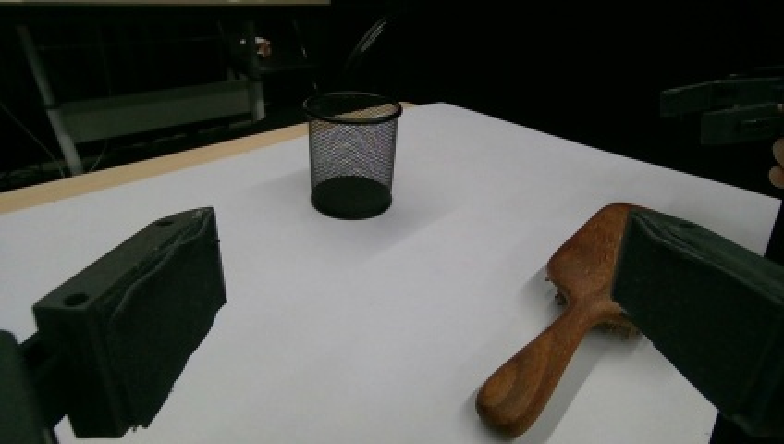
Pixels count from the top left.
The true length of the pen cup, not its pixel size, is 13 cm.
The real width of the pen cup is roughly 8 cm.
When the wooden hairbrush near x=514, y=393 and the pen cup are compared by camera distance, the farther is the pen cup.
